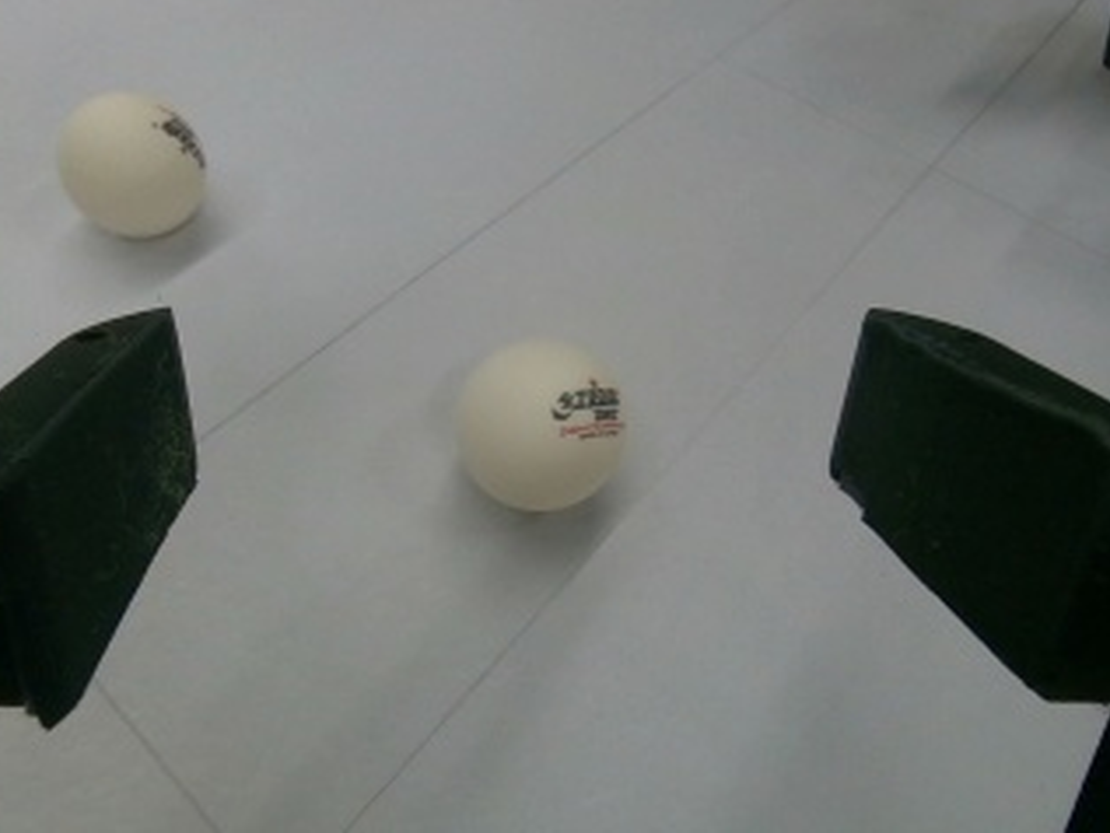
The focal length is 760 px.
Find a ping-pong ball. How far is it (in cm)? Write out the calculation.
Location: (134, 166)
Endpoints: (61, 164), (204, 164)
Apparent size = 204 - 61 = 143 px
True size ≈ 3.7 cm
Distance from the camera = focal length · true size / apparent size = 760 · 3.7 / 143 = 19.7 cm
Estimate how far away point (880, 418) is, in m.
0.089
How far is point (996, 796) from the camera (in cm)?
15.8
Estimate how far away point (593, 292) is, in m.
0.230
